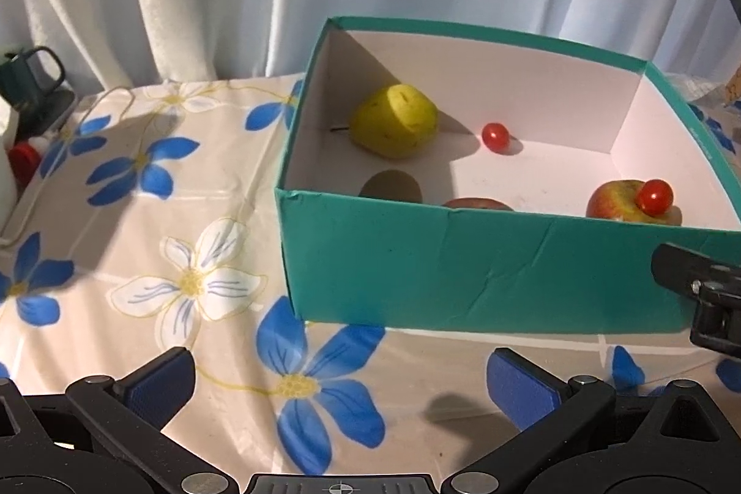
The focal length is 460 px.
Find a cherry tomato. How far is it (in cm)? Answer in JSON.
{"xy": [494, 135], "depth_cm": 37.1}
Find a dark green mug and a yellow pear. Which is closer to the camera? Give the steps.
Dark green mug: pixel (31, 81), depth: about 41.5 cm
Yellow pear: pixel (395, 122), depth: about 33.6 cm
Comparison: 33.6 < 41.5
Closer to the camera: yellow pear
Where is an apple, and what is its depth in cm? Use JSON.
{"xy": [613, 203], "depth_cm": 27.3}
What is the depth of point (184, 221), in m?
0.334
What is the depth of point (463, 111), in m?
0.382
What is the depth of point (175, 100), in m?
0.445
